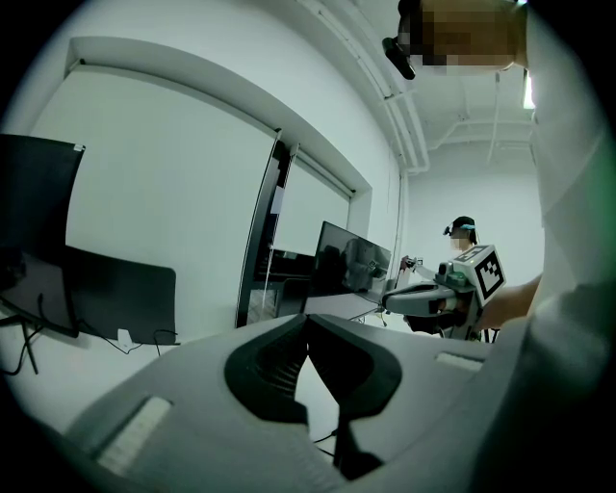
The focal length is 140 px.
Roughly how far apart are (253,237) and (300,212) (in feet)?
1.122

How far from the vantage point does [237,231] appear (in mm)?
618

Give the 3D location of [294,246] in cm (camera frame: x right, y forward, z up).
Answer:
(-8.3, 89.8, -1.4)

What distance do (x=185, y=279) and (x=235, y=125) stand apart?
73.1 cm

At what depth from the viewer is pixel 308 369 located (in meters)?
0.375

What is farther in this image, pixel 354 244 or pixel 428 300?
pixel 354 244

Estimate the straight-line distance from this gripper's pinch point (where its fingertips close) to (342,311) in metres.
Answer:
0.493

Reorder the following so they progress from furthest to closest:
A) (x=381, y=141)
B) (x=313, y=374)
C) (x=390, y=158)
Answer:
(x=390, y=158)
(x=381, y=141)
(x=313, y=374)

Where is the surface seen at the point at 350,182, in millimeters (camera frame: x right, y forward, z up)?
(375, 1170, 529)

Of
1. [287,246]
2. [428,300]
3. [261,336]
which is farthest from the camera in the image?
[287,246]

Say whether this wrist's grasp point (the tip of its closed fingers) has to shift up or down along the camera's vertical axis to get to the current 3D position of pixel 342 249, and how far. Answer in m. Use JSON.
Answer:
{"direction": "up", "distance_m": 0.033}

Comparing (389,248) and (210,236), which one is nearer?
(210,236)

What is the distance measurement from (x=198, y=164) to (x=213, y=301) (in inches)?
23.35

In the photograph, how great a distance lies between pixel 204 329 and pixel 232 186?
66.6 cm

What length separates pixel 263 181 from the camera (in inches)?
26.78

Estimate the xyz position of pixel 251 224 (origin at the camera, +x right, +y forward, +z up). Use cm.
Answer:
(-26.6, 66.5, 9.0)

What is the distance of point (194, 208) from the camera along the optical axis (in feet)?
1.594

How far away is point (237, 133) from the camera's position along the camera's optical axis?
555 mm

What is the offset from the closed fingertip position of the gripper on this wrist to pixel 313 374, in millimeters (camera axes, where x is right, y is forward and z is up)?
(10, 246, -347)

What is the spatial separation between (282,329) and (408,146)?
8.288 feet

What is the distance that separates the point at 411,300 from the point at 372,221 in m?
1.174

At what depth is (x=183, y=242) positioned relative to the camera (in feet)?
1.531

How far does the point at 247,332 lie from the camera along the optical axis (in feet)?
0.213

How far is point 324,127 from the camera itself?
0.731 meters

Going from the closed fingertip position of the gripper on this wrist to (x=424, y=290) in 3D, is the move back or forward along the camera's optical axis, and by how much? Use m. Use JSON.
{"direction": "forward", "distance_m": 0.094}

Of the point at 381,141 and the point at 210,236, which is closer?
the point at 210,236

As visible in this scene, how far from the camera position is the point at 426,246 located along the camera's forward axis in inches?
72.00
